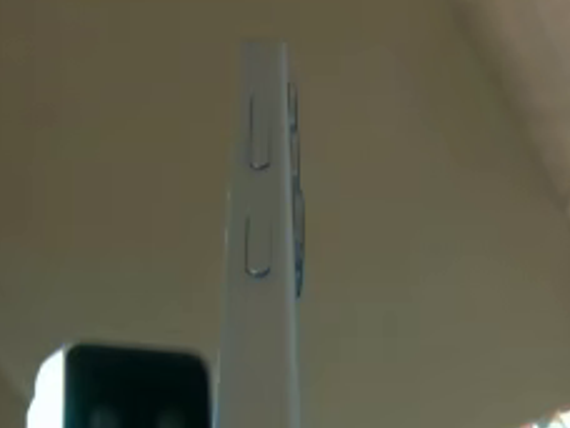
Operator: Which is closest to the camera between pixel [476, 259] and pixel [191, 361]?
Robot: Pixel [191, 361] is closer to the camera.
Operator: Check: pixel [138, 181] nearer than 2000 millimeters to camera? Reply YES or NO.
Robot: YES
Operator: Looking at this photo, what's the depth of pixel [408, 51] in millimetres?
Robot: Maybe 776 millimeters.
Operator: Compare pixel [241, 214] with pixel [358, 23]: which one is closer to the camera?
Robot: pixel [241, 214]
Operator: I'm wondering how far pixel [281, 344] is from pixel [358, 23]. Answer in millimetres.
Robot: Close to 717 millimeters.
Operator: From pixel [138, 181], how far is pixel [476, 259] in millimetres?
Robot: Around 339 millimeters, point to point.
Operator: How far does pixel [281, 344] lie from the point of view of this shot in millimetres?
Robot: Around 85 millimeters.
